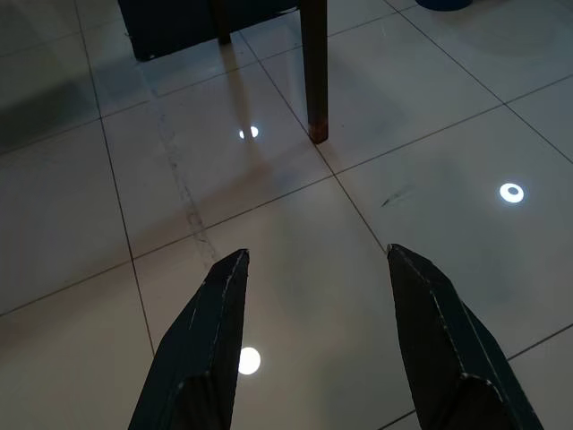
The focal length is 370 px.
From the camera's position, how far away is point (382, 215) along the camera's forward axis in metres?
0.894

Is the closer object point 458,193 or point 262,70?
point 458,193

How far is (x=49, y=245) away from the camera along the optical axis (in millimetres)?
942

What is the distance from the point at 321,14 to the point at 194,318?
769mm

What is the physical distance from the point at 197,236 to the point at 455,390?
882mm

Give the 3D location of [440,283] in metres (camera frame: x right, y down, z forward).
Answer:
(0.036, 0.015, 0.085)

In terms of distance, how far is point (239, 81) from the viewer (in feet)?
3.850

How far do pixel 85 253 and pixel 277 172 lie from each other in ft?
1.736

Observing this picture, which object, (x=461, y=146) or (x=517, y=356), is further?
(x=461, y=146)

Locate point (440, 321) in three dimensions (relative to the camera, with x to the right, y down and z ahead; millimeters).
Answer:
(32, 21, 76)

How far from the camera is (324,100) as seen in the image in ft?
2.964

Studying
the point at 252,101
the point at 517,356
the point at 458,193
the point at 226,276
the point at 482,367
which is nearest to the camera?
the point at 482,367

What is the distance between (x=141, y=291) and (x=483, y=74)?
113.6cm

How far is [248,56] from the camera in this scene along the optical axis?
1.230 m

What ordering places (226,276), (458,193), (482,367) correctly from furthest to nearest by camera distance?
(458,193) > (226,276) > (482,367)

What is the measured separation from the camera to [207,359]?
0.068 metres

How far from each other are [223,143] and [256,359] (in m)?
0.597

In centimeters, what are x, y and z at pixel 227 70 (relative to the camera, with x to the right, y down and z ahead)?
(-19.6, -48.9, 120.6)

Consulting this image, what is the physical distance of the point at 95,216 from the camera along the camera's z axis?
97.0 cm

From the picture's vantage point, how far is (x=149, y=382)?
0.067 m

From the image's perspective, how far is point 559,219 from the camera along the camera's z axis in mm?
845

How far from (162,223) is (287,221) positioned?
32.4 centimetres

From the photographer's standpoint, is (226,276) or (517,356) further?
(517,356)
